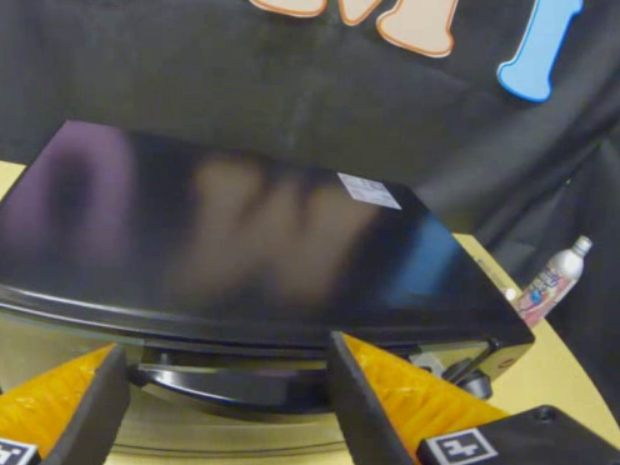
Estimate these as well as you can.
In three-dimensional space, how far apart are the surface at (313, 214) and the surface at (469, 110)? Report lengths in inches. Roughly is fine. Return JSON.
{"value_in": 22}
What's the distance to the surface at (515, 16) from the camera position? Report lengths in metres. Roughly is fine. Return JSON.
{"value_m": 0.57}
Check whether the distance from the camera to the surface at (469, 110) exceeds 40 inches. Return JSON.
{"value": false}
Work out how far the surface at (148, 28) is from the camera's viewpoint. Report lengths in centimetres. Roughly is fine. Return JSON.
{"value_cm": 46}
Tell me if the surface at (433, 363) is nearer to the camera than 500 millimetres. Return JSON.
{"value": true}
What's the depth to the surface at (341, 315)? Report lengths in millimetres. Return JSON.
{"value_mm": 189}
